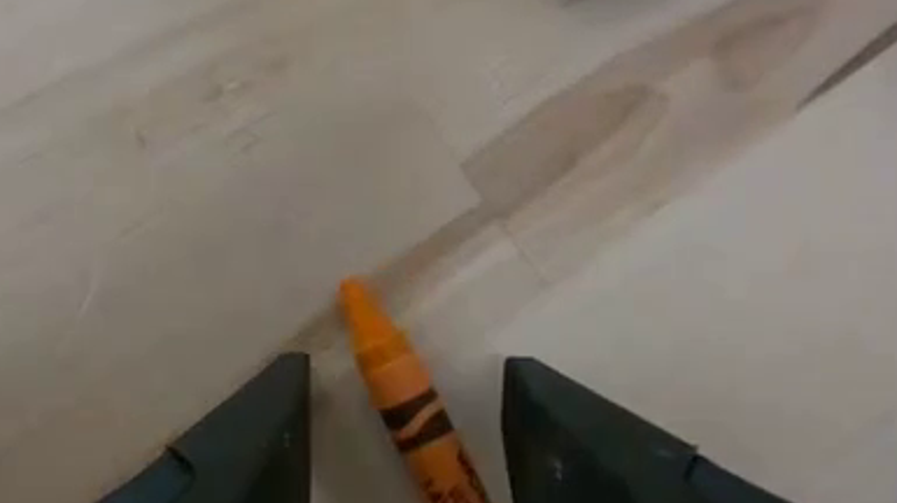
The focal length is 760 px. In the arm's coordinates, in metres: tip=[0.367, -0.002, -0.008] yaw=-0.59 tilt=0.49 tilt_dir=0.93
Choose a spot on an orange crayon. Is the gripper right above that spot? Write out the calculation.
Orange crayon: pixel (427, 473)
Spot straight below the gripper: (411, 390)
Gap right in the picture ≈ 0.001 m
Gap up in the picture ≈ -0.011 m
Picture right, in the arm's axes = (cos(yaw), sin(yaw)) = (cos(-0.59), sin(-0.59)) = (0.831, -0.556)
Picture up, in the arm's axes = (-sin(yaw), cos(yaw)) = (0.556, 0.831)
Move = gap right × picture right + gap up × picture up = 0.001 × (0.831, -0.556) + (-0.011) × (0.556, 0.831) = (-0.005, -0.010) m
Goal = tip + move = (0.367, -0.002) + (-0.005, -0.010) = (0.362, -0.012) m
Distance to move = √((-0.005)² + (-0.010)²) = 0.011 m
Lined up (within 0.02 m)? 0.011 < 0.02, so yes
